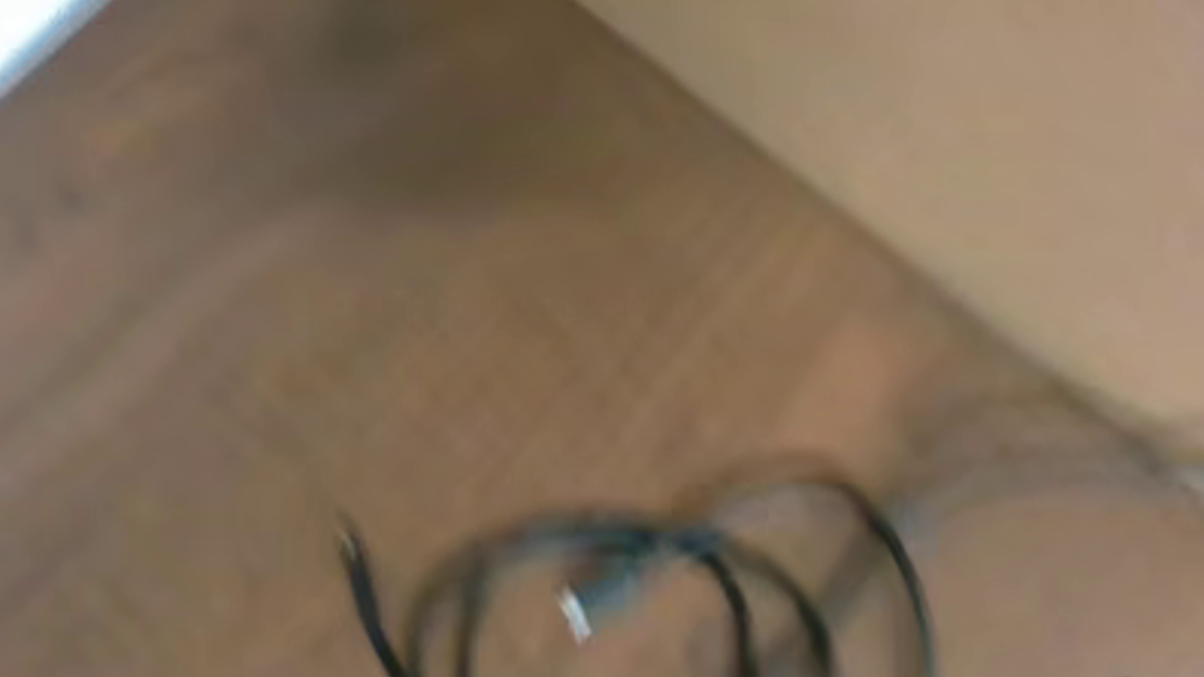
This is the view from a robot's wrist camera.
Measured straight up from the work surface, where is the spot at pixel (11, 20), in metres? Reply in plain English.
Measured up from the work surface, the spot at pixel (11, 20) is at 0.019 m.
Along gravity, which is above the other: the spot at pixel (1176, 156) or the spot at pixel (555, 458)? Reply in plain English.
Of the spot at pixel (1176, 156) and the spot at pixel (555, 458), the spot at pixel (1176, 156) is higher.
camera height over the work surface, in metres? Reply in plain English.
The camera is 0.333 m above the work surface.
